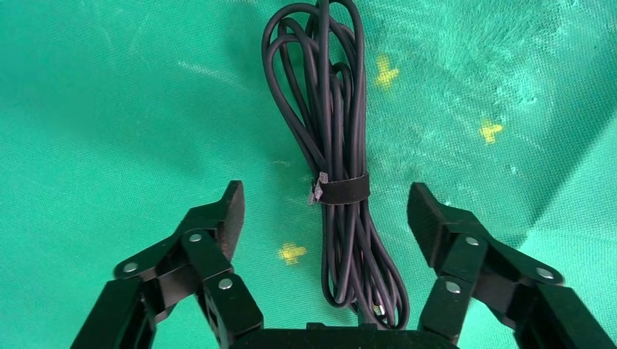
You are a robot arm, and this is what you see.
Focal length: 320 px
(1) What distance is the surface at x=317, y=99 from the camera at?
Solution: 14.5 centimeters.
(2) In this picture, how far from the camera is the surface at x=331, y=17?
Solution: 14.1 centimeters.
(3) Looking at this photo, what's the depth of the surface at x=171, y=225?
Solution: 19.1 centimeters.
